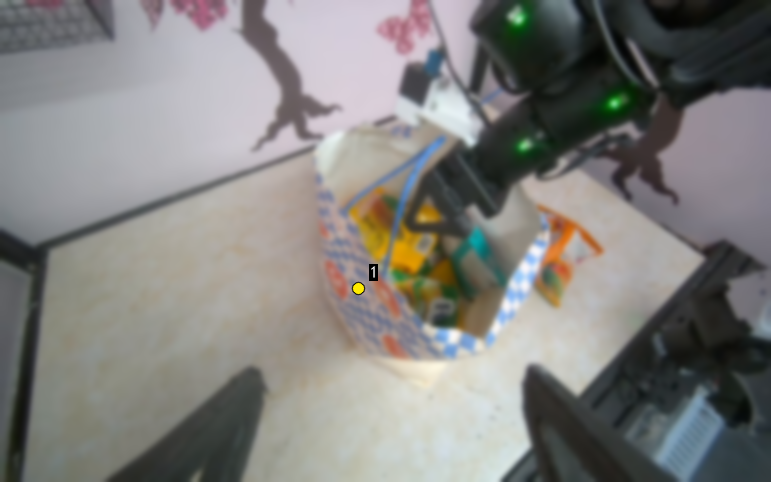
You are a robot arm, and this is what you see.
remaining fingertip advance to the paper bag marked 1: 7.0 inches
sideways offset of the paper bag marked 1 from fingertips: Left by 1.2 inches
